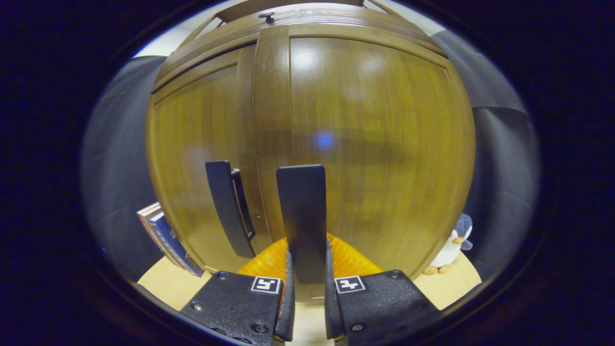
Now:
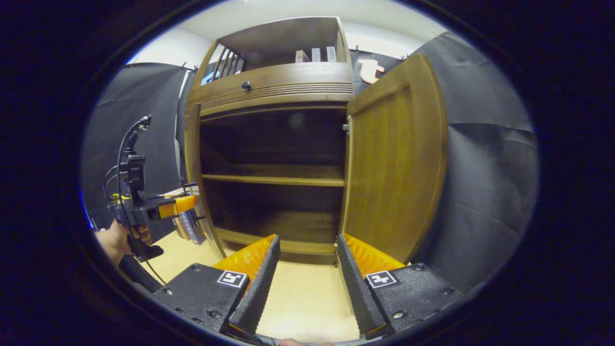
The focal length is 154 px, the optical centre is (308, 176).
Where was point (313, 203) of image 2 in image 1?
hidden
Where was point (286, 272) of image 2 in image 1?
hidden
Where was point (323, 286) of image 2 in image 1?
hidden
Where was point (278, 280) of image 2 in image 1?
hidden
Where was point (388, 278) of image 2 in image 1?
on the gripper
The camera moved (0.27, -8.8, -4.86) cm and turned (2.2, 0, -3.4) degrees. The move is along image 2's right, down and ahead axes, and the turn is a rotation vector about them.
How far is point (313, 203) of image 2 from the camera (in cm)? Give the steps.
Match in image 1: hidden, so can't triangulate
Depth ≈ 82.5 cm
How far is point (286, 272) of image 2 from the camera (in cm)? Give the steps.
Match in image 1: hidden, so can't triangulate
Depth ≈ 49.0 cm
